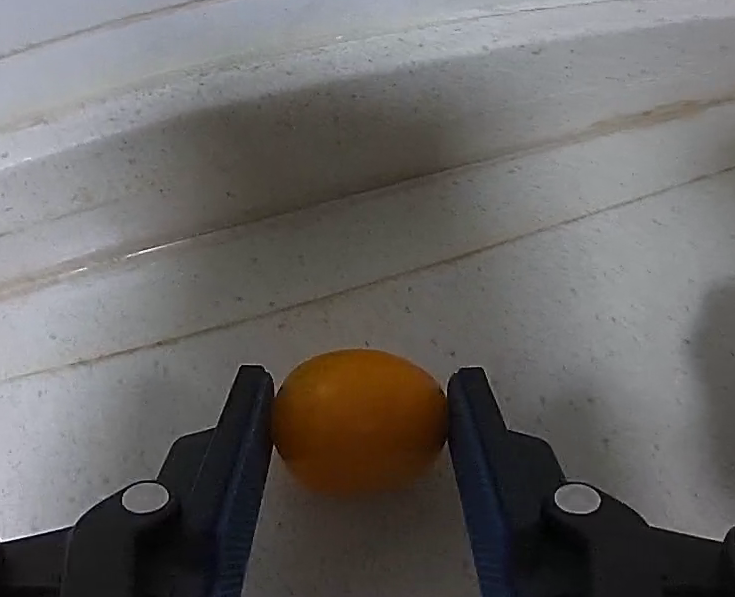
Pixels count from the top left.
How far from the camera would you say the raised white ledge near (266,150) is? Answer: 0.146 m
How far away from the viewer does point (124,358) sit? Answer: 0.146 m
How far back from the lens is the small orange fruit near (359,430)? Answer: 0.111 m
